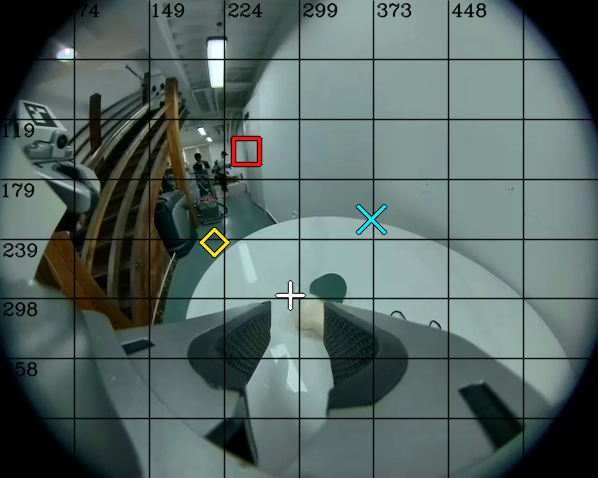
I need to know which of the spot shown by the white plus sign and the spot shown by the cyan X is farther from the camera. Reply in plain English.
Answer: Given the spot shown by the white plus sign and the spot shown by the cyan X, the farther one from the lens is the spot shown by the cyan X.
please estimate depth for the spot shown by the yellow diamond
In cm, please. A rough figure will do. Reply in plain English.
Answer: The distance from the camera to the spot shown by the yellow diamond is 178 cm.
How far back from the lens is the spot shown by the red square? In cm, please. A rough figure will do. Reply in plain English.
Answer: The camera's distance to the spot shown by the red square comes out to 279 cm.
